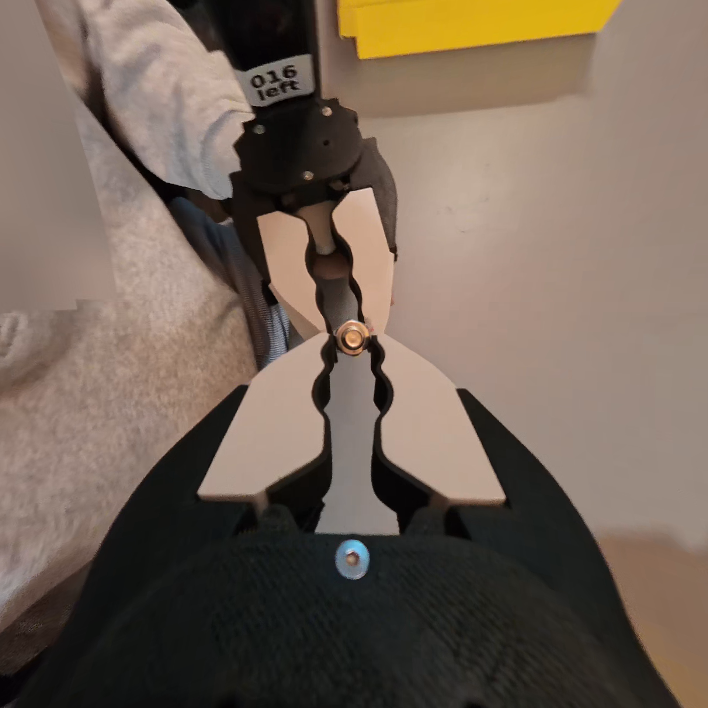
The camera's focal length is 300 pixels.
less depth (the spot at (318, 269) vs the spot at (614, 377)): spot at (318, 269)
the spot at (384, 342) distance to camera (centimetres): 12.1
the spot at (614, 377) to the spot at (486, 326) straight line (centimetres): 11.7
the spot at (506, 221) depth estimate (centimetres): 29.7
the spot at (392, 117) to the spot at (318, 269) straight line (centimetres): 23.1
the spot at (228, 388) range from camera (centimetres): 27.2
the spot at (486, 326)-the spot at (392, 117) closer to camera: spot at (486, 326)
